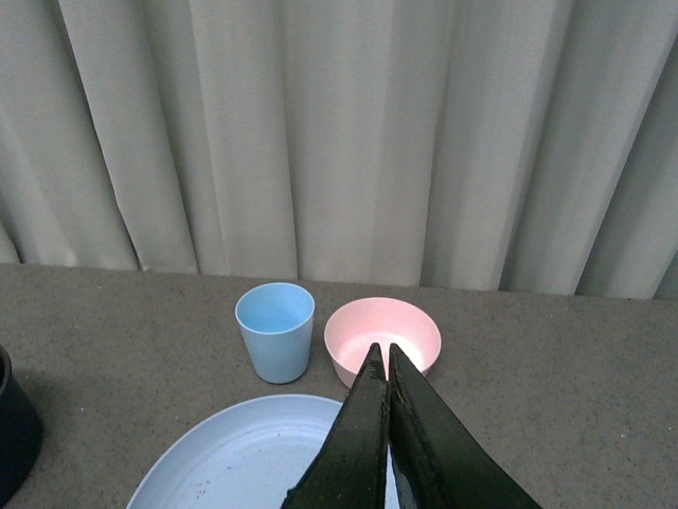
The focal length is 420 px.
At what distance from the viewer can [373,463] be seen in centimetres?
6.4

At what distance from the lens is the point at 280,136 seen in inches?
18.70

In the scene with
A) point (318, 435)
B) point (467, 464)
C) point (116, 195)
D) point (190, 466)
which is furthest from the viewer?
point (116, 195)

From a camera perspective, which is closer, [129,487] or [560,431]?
[129,487]

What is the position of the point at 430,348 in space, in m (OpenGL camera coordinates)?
(0.095, -0.092, -0.439)

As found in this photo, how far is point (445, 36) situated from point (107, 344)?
0.50m

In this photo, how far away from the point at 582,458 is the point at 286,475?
25.8cm

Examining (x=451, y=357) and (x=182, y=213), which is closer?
(x=451, y=357)

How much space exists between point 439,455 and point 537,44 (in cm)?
45.3

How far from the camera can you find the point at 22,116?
47.3 centimetres

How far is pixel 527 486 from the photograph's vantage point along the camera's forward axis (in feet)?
1.14

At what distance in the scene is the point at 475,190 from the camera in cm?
51.0

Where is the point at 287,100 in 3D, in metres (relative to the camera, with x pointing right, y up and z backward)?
(-0.058, 0.178, -0.470)

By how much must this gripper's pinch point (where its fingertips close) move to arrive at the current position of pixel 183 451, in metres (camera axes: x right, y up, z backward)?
(-0.135, -0.134, -0.242)

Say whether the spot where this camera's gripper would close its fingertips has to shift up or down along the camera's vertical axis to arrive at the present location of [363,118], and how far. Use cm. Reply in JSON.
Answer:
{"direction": "up", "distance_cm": 17.6}

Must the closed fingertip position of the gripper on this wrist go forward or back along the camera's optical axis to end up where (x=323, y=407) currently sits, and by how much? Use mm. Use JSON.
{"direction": "forward", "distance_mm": 275}

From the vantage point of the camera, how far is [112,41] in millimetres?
415

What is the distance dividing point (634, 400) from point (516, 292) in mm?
190

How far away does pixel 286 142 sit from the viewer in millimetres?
483

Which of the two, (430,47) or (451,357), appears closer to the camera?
(430,47)

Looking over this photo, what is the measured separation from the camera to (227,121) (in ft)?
1.50

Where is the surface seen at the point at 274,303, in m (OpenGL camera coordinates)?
(-0.069, -0.047, -0.448)

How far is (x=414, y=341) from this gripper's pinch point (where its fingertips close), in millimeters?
381

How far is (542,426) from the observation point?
1.299 feet

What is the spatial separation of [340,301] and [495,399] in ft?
0.72

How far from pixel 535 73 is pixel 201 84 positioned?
340mm

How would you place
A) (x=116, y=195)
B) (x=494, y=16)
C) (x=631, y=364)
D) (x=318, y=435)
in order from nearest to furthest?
(x=318, y=435) < (x=494, y=16) < (x=631, y=364) < (x=116, y=195)
